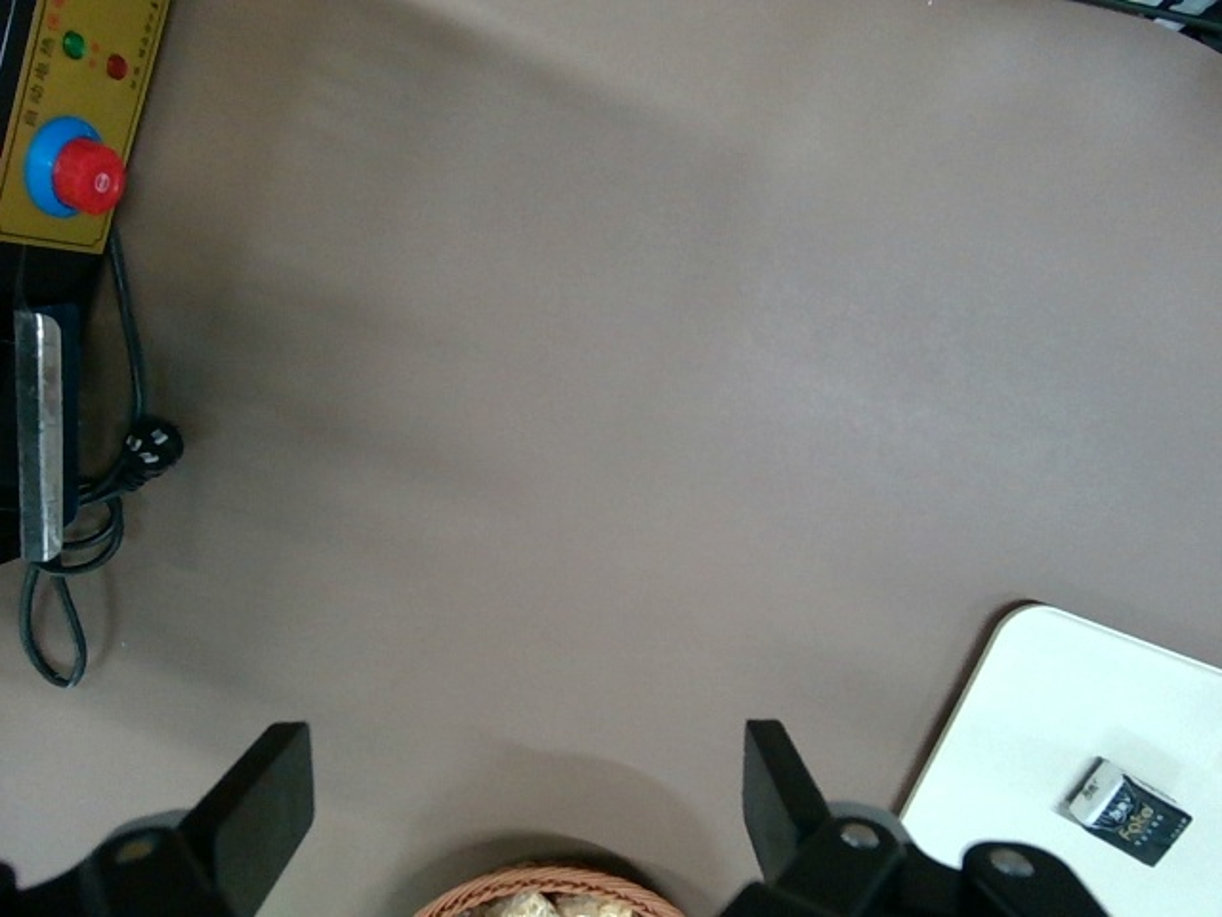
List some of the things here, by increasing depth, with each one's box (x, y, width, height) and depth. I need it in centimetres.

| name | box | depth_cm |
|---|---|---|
| yellow control box | [0, 0, 170, 252] | 43.5 |
| black power cable | [19, 229, 164, 459] | 50.5 |
| white board | [901, 606, 321, 311] | 52.9 |
| wicker basket | [414, 864, 270, 53] | 53.5 |

